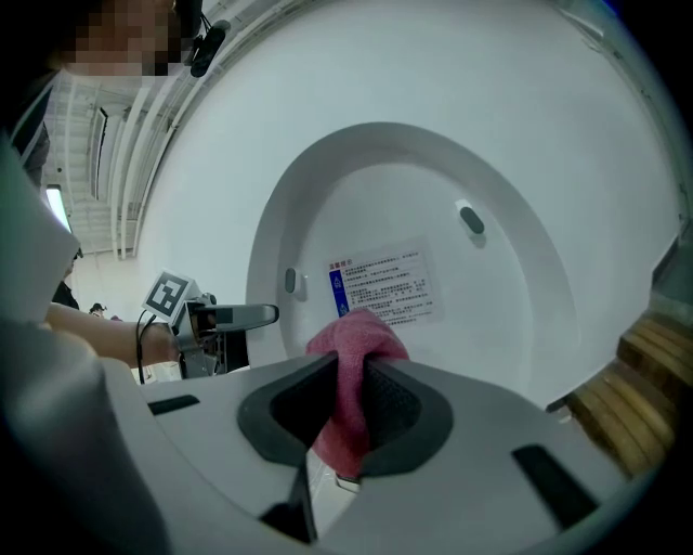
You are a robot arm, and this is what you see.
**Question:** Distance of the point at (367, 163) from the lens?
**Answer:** roughly 273 millimeters

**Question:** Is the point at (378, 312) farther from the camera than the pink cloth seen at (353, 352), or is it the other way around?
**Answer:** the point at (378, 312)

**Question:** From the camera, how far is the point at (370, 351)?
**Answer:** roughly 100 millimeters

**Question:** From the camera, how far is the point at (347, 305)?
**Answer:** roughly 270 millimeters

